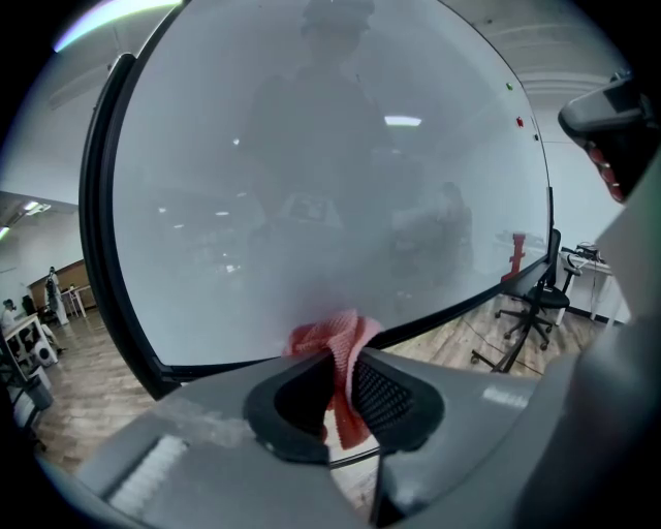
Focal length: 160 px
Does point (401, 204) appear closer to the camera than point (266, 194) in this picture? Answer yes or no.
no
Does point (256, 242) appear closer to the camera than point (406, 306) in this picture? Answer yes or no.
yes
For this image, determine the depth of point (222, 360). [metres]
About 0.101 m.
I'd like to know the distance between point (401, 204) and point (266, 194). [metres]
Just about 0.099 m.
